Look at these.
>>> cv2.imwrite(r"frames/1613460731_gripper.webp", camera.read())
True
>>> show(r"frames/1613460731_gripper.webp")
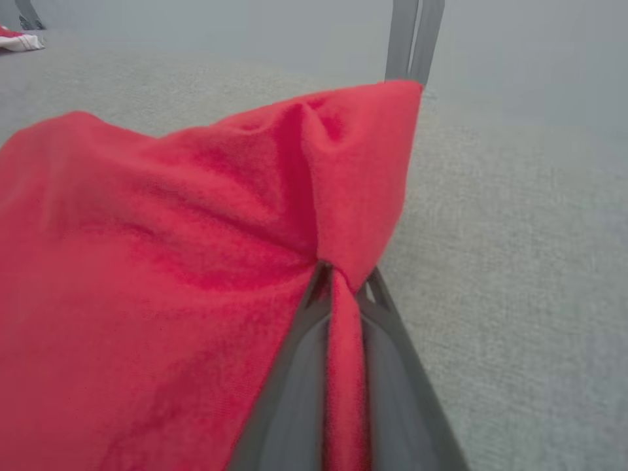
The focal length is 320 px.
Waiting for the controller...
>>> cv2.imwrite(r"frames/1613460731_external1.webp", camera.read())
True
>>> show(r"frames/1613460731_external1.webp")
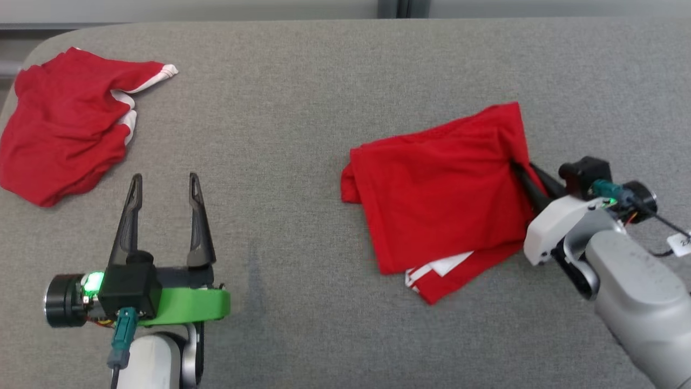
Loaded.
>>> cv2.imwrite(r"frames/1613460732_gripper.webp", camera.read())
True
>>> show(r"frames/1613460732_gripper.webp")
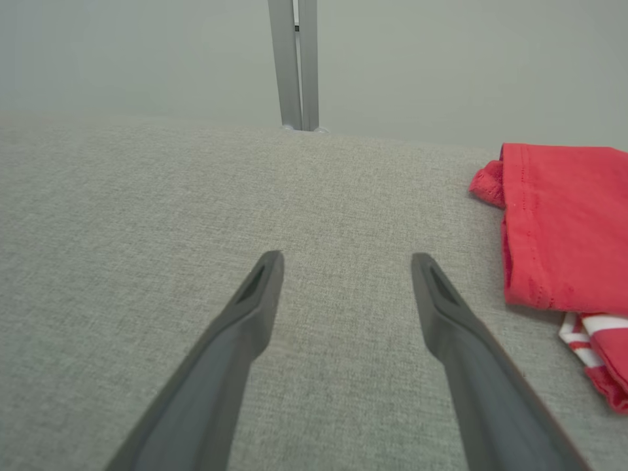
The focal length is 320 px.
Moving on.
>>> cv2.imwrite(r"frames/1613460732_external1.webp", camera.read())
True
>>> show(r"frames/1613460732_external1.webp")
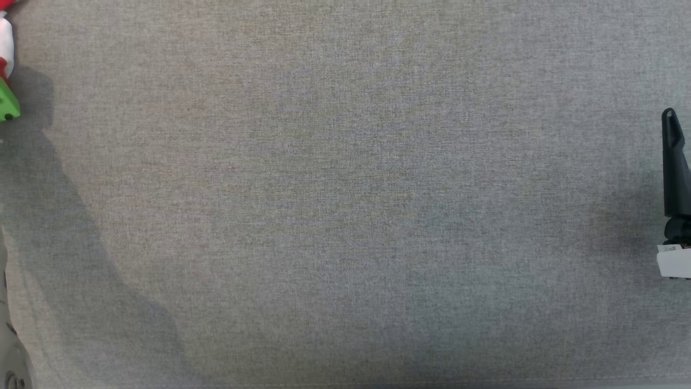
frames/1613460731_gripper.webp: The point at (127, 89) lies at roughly 0.28 meters from the camera.
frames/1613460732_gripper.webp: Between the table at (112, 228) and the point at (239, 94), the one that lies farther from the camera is the point at (239, 94).
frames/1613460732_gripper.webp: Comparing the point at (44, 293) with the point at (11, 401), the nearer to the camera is the point at (11, 401).
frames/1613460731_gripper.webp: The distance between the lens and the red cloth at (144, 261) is 0.14 meters.
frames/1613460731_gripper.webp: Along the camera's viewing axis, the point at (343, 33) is 0.56 meters out.
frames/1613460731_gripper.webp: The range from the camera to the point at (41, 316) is 0.13 meters.
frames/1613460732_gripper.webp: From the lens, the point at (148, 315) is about 0.15 meters away.
